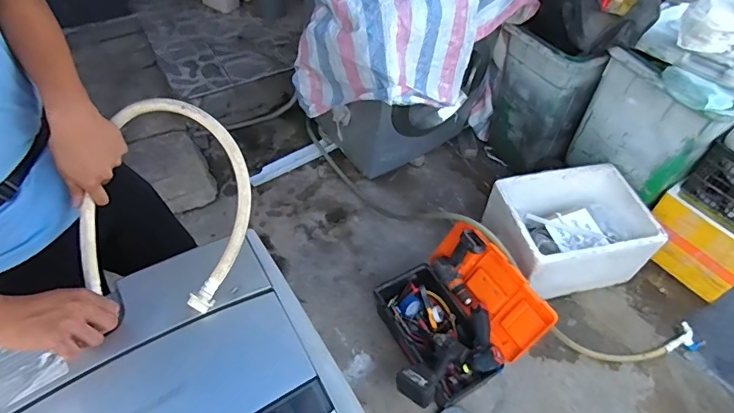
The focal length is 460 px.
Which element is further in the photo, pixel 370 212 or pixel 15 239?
pixel 370 212

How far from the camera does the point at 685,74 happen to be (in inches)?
55.51

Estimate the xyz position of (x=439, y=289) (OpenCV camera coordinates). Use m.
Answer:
(0.258, 0.293, 1.630)

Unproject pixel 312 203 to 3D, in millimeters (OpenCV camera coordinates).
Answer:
(-248, -13, 2098)

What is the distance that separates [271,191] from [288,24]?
104.4 centimetres

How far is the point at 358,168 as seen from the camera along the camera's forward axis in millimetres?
2199

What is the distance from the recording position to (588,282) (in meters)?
1.73

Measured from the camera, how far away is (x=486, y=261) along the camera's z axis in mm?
1562

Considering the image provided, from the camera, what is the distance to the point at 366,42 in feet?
4.86

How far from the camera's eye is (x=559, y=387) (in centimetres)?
156.6

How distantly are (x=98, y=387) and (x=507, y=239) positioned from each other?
1349 mm

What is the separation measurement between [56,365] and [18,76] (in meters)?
0.41

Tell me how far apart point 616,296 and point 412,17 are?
1288 mm

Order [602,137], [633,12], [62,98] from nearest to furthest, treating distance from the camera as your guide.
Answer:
[62,98], [633,12], [602,137]

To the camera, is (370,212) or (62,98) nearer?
(62,98)

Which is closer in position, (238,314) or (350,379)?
(238,314)

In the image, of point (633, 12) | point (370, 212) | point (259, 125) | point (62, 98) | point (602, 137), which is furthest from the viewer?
point (259, 125)

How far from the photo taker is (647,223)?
5.316 feet

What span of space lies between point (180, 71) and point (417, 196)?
52.07 inches

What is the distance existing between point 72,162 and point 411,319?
3.929 feet

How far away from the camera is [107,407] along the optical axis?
604 millimetres

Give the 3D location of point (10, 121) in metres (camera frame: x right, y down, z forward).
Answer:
(-0.507, -0.121, 0.657)

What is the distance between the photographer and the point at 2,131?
64.8cm
